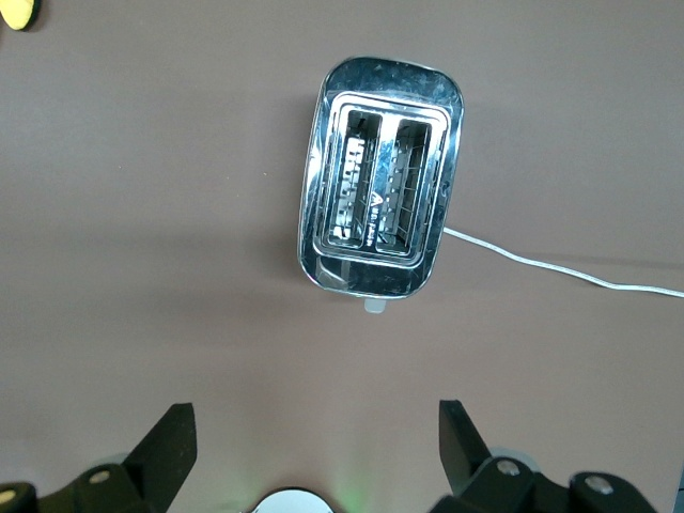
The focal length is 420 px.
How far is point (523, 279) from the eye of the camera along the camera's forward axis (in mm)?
638

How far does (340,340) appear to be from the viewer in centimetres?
65.1

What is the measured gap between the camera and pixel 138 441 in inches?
26.56

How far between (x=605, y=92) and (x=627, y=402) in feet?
1.632

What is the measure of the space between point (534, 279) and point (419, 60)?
36.9 centimetres

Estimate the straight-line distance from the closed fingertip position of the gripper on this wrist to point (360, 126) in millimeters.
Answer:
370

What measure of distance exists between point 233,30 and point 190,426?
567 mm

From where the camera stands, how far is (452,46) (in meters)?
0.572

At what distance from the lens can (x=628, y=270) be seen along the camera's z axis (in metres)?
0.639

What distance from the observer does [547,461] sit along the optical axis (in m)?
0.700

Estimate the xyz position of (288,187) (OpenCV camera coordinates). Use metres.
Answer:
(-0.082, -0.103, 0.605)

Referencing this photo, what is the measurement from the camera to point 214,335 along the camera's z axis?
0.644m

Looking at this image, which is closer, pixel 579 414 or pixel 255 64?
pixel 255 64

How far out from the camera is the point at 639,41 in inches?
22.64

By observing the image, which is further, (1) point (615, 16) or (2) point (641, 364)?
(2) point (641, 364)

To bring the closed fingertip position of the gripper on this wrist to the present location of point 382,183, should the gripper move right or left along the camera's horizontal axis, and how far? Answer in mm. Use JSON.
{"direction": "right", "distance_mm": 50}

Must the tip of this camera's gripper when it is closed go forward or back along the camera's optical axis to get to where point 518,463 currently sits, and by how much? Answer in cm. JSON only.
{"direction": "back", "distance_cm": 5.8}

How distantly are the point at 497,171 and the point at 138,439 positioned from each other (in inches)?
27.95

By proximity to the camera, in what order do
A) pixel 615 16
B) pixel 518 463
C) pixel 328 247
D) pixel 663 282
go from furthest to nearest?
pixel 663 282, pixel 615 16, pixel 328 247, pixel 518 463

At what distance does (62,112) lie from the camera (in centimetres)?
57.8

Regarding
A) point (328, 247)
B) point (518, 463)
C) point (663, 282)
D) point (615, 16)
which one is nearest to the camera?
point (518, 463)

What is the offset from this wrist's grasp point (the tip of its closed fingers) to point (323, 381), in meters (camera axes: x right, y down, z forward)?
(-0.023, 0.137, 0.499)

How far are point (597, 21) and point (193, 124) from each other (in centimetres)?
58.3

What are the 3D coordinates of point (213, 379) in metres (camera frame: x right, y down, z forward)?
(-0.209, 0.195, 0.658)

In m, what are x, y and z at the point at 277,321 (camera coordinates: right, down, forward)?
(-0.104, 0.098, 0.642)

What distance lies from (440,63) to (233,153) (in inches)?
12.57

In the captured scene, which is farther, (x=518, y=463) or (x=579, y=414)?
(x=579, y=414)
